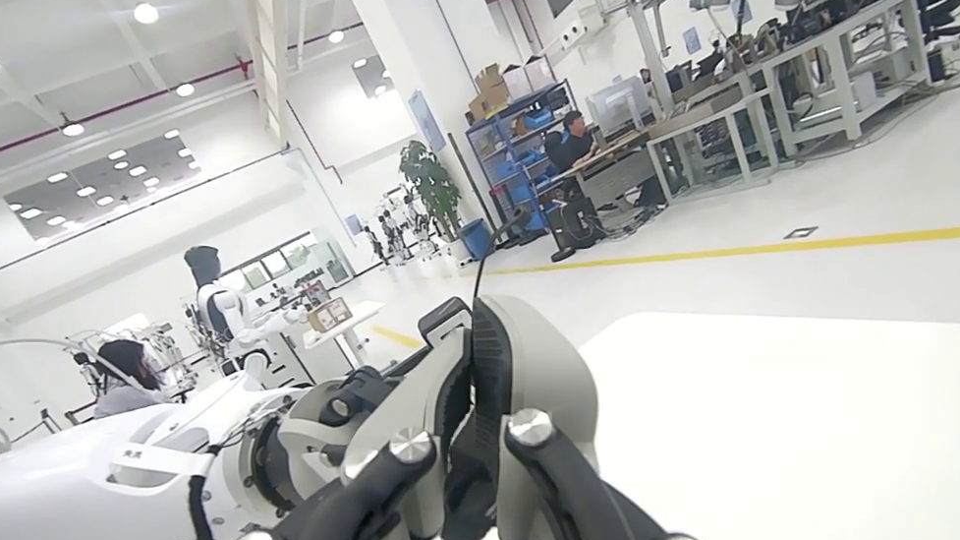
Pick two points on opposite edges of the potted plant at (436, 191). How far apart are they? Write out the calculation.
True span ≈ 124.1 cm
Opposite edges: (406, 145), (460, 227)
Apparent span = √((460 − 406)² + (227 − 145)²) = 98 px
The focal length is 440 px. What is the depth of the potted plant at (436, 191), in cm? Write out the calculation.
Depth = focal length × true span ÷ apparent span = 440 × 124.1 ÷ 98 = 557.2 cm
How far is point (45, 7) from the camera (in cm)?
418.2
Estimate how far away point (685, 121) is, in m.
3.604
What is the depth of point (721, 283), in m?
2.258
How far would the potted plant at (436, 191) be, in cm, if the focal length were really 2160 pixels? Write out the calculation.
Depth = focal length × true span ÷ apparent span = 2160 × 124.1 ÷ 98 = 2735.3 cm
